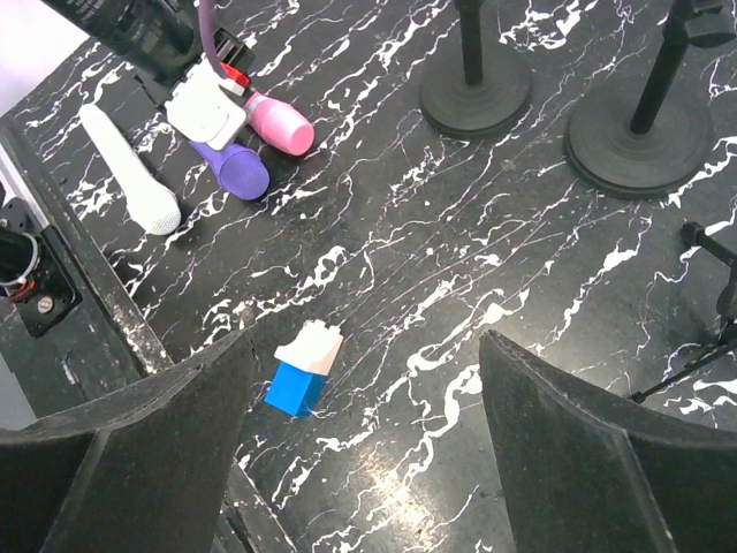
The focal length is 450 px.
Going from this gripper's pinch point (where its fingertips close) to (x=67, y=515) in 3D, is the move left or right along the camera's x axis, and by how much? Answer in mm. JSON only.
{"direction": "left", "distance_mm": 39}

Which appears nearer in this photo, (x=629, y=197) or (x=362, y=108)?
(x=629, y=197)

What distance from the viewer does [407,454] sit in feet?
1.208

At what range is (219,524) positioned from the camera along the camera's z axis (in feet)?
1.285

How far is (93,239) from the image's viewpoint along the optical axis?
527mm

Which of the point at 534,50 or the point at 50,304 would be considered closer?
the point at 534,50

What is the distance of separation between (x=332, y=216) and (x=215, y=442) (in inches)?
13.96

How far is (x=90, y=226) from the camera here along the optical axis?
0.535m

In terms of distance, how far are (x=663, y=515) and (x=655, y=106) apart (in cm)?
37.9

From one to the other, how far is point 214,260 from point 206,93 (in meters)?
0.181

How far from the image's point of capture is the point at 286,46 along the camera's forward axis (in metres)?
0.537

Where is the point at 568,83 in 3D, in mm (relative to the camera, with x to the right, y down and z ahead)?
(190, -189, 428)

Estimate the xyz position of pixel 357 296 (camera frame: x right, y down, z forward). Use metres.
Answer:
(-0.011, 0.014, 0.420)

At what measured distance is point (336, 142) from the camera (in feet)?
1.566

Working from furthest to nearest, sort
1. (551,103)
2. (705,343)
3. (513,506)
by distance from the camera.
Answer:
(551,103)
(705,343)
(513,506)

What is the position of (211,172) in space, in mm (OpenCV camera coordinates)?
(-179, -123, 510)

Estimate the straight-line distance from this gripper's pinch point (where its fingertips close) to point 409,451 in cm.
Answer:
25.2

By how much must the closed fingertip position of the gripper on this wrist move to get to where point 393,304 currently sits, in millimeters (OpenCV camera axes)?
(23, 2, 259)

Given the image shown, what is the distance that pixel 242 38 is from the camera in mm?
561

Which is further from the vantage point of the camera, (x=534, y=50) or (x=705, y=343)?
(x=534, y=50)

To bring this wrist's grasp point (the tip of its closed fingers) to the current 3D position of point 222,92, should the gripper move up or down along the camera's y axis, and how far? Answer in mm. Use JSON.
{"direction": "up", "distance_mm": 165}

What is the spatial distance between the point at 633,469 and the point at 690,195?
395mm

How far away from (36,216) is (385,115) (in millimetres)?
458

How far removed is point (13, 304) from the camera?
20.85 inches

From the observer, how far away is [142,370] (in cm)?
46.3

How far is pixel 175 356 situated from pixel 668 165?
47.8 cm

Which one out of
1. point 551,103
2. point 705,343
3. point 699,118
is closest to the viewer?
point 705,343
